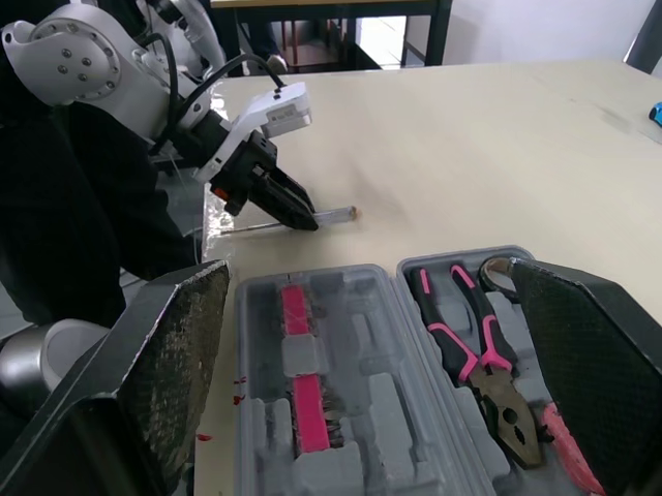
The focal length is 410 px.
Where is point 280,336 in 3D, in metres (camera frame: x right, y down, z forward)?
(-0.037, 0.063, 0.291)

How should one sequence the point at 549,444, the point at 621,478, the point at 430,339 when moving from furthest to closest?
the point at 430,339 → the point at 549,444 → the point at 621,478

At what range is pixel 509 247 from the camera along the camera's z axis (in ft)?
1.129

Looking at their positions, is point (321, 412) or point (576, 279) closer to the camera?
point (576, 279)

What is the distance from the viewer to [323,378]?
261 mm

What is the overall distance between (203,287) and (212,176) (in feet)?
0.897

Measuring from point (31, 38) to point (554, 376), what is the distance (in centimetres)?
34.8

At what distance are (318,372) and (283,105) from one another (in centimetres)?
20.1

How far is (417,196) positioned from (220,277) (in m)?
0.371

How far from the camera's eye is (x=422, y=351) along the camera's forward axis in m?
0.268

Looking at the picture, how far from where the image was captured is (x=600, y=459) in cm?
6.8

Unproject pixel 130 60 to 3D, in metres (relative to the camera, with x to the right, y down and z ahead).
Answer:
(-0.141, -0.132, 0.279)

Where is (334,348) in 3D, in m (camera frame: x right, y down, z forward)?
(0.001, 0.068, 0.279)

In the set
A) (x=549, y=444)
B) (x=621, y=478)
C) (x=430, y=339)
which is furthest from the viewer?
(x=430, y=339)

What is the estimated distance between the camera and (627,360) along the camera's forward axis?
0.201ft

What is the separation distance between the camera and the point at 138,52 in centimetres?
28.7

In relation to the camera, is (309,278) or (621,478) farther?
(309,278)

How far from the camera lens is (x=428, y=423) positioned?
233 mm

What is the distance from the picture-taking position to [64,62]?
0.887 ft

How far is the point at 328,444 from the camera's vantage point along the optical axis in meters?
0.225

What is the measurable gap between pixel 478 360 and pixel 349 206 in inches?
7.88

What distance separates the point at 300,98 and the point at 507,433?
10.60 inches

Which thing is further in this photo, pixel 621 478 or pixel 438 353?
pixel 438 353
